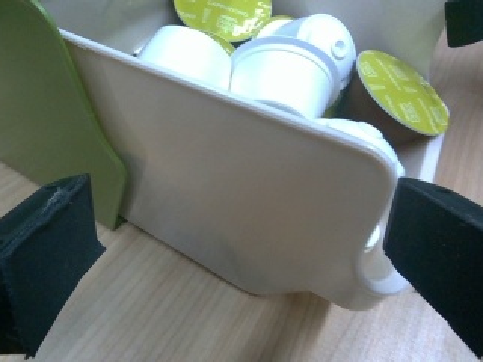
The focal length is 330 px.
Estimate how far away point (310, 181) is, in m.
0.08
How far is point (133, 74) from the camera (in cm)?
9.6
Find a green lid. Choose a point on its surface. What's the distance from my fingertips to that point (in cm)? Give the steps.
Where the fingertips would meet: at (237, 203), depth: about 11.4 cm
Green lid: at (397, 86), depth: about 15.6 cm
Forward = object depth - fingertip depth = 15.6 - 11.4 = 4.2 cm
Right of the fingertips: about 8.0 cm
Down from the fingertips: about -5.3 cm
Straight-line distance = sqrt(forward^2 + right^2 + down^2) = sqrt(4.2^2 + 8.0^2 + (-5.3)^2) = 10.5 cm
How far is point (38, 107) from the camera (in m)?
0.14
